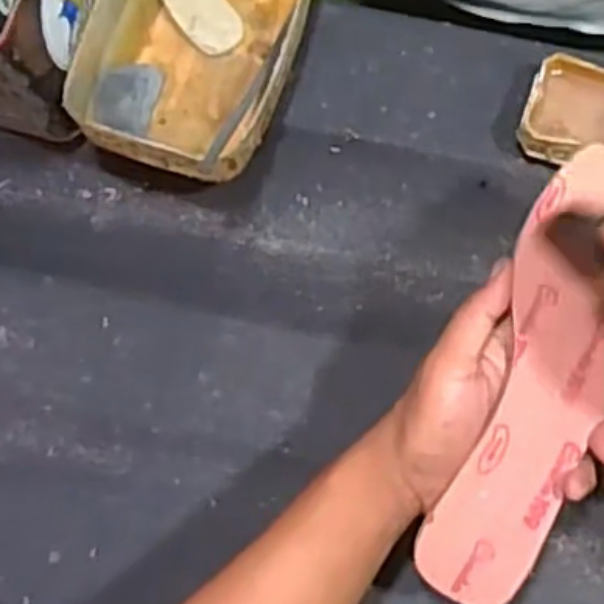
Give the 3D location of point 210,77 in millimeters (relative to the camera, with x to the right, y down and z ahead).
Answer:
(-64, -160, 666)

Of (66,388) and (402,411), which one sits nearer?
(402,411)

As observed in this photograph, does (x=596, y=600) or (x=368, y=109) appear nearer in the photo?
(x=596, y=600)

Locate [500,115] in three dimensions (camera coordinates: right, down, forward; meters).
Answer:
(0.141, -0.132, 0.648)

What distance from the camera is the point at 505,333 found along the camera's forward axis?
1.627 feet

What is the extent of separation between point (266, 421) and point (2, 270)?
203mm

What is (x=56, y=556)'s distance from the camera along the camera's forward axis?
2.021 feet

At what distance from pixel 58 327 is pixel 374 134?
246 mm

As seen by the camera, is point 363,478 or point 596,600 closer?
point 363,478

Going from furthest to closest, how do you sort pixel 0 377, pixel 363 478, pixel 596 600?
1. pixel 0 377
2. pixel 596 600
3. pixel 363 478

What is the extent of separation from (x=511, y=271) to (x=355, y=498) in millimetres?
139

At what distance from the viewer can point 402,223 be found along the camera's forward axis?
66.2 cm

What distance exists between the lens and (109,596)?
0.61 m

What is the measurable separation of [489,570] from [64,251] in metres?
0.35

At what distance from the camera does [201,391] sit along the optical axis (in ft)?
2.04

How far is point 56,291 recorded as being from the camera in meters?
0.64

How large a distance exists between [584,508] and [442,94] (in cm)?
29.5

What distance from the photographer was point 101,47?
0.62m

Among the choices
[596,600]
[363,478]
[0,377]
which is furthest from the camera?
[0,377]

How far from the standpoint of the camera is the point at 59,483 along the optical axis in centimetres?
62.6

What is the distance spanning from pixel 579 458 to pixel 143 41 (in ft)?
1.35

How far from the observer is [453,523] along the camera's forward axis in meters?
0.49

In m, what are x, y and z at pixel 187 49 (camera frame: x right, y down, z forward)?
(-0.081, -0.180, 0.665)
